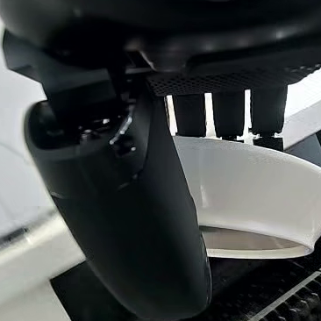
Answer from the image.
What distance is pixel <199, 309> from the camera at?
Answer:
9.2 cm
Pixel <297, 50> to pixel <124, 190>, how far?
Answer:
4.6 cm
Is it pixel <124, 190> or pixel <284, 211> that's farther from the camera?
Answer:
Pixel <284, 211>
